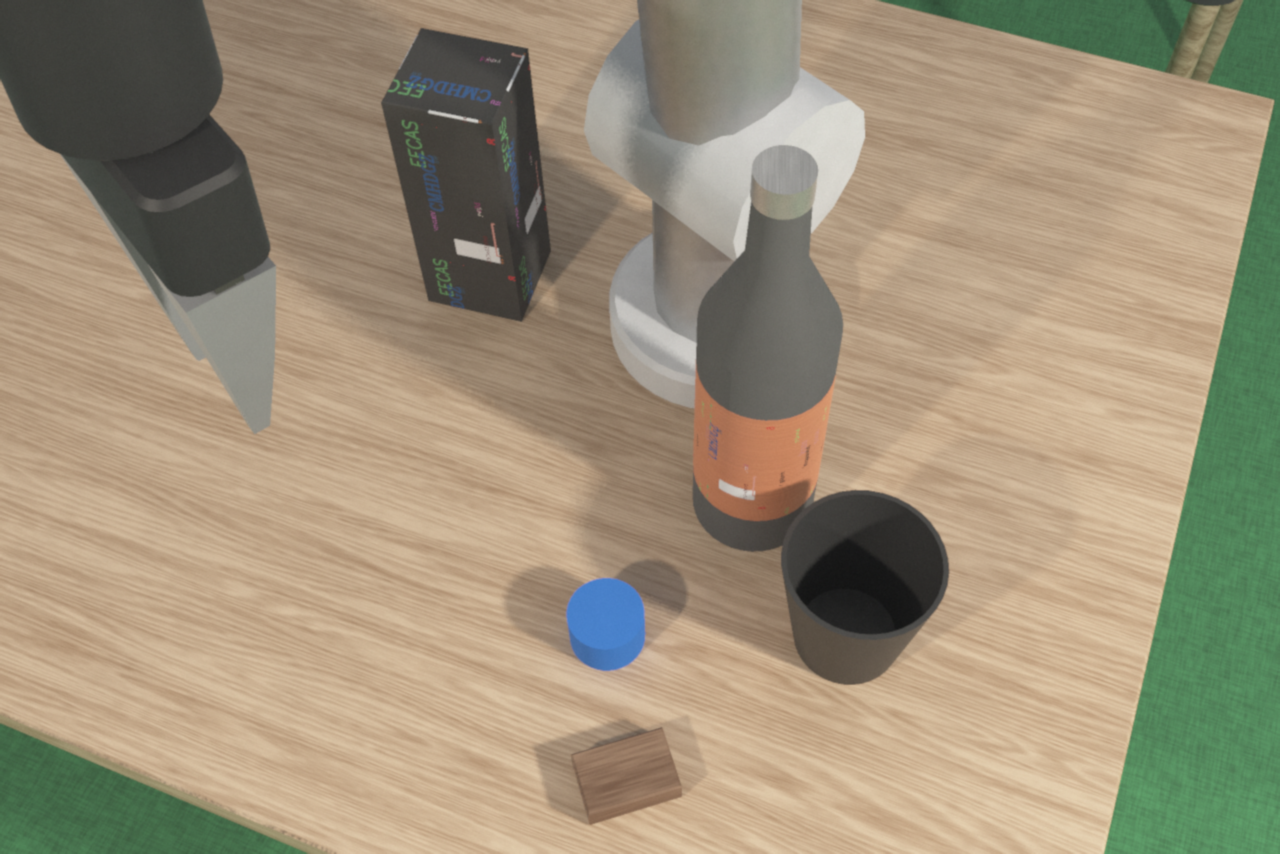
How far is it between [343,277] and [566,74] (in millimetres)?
249

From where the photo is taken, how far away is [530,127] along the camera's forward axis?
881mm

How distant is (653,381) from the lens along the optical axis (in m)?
0.917

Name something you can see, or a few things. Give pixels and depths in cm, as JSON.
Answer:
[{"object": "box", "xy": [470, 170], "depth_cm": 84.6}, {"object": "block", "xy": [626, 775], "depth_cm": 77.5}]

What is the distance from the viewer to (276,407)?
0.933 metres

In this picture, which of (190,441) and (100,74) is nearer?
(100,74)

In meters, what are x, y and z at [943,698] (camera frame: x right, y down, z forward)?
(0.176, 0.157, 0.816)

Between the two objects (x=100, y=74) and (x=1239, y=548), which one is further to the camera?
(x=1239, y=548)

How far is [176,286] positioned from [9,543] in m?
0.474

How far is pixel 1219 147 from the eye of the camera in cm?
104.1

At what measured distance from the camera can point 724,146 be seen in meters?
0.746

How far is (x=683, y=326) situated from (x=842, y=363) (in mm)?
116

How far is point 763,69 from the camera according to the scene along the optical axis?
710 mm

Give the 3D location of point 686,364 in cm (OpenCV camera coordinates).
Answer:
(3.0, -4.0, 90.3)

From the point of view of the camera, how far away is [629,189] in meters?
1.030

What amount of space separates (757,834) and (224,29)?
76.0 centimetres

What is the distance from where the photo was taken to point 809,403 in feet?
2.428

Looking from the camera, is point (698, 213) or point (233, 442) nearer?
point (698, 213)
